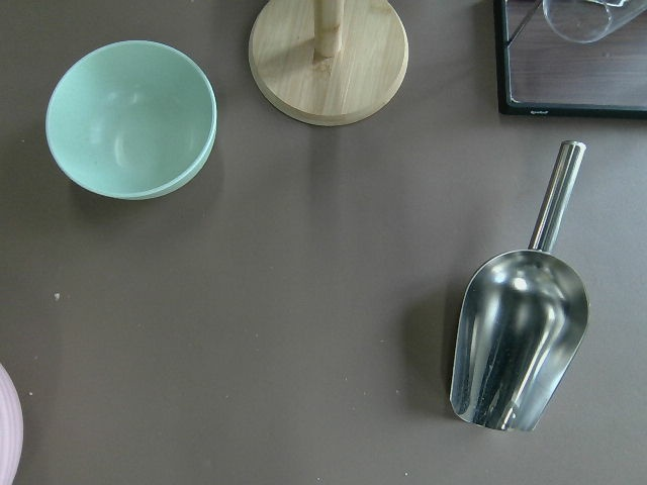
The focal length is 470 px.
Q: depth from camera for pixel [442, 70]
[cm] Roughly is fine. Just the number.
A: 45
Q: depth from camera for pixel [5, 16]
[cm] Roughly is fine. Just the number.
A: 45
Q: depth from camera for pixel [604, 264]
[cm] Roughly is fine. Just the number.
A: 41
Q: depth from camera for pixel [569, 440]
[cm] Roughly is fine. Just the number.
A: 38
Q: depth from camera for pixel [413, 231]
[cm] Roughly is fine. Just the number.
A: 41
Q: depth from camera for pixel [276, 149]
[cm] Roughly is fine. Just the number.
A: 43
